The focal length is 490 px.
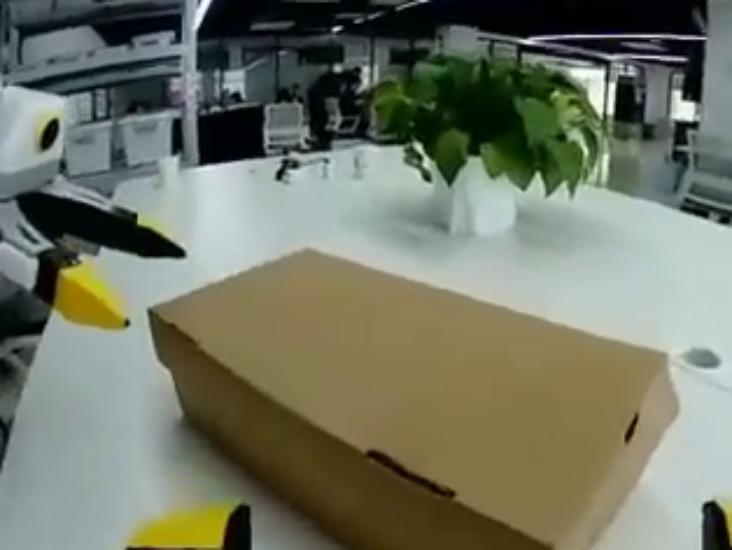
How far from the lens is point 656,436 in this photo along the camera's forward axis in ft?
0.699

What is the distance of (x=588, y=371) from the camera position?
222 mm

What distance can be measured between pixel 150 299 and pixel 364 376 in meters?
0.437

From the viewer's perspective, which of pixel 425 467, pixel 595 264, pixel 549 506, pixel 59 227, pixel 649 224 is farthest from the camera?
pixel 649 224

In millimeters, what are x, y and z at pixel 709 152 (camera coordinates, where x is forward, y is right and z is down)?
(2592, 2212, -855)

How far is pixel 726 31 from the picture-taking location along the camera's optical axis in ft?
12.567

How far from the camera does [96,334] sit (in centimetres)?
49.0

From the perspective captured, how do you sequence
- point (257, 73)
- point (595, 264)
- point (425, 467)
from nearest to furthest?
1. point (425, 467)
2. point (595, 264)
3. point (257, 73)

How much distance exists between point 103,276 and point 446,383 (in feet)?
2.060

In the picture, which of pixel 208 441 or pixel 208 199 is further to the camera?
pixel 208 199

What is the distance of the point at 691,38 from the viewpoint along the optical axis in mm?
4359

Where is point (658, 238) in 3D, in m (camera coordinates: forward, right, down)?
(0.736, 0.497, -0.067)

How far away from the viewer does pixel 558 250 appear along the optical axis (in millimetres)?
682

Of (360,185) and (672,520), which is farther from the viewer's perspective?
(360,185)

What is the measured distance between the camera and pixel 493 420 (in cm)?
19.4

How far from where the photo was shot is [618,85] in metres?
5.035

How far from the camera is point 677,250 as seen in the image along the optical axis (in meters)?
0.673

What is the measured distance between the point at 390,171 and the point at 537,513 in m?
1.301

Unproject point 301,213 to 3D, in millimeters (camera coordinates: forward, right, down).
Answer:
(945, -126, -119)

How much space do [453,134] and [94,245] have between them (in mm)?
467

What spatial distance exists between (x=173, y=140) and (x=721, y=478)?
2574mm

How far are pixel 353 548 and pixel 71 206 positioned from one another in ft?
0.974

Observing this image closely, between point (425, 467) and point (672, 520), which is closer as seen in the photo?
point (425, 467)
